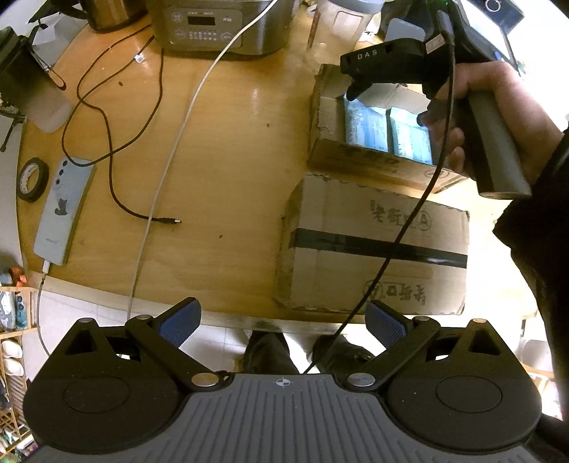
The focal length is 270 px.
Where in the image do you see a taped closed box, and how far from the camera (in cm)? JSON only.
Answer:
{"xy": [373, 249], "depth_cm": 24.4}

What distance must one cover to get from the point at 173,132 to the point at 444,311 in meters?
0.403

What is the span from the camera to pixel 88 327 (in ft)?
0.240

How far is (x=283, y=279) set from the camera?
0.259 meters

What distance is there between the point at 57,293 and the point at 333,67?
48.3 centimetres

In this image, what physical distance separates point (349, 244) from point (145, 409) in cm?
21.9

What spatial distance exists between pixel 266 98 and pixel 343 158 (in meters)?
0.148

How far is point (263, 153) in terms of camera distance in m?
0.328

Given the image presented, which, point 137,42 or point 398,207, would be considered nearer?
point 398,207

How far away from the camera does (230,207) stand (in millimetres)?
312

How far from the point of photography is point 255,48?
0.978 feet

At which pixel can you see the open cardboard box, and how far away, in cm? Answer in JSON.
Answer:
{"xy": [359, 160], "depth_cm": 29.5}

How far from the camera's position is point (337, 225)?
9.51 inches

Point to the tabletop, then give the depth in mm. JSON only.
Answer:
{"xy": [221, 142], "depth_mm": 322}

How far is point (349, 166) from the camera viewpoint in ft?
1.037

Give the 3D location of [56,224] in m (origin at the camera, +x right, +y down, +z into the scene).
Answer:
(-0.312, -0.024, 0.265)

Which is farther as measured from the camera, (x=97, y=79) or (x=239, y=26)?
(x=97, y=79)

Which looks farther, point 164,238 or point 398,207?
point 164,238

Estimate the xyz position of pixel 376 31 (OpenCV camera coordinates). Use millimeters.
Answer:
(186, -418, 377)

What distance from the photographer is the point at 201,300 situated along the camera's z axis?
0.960ft
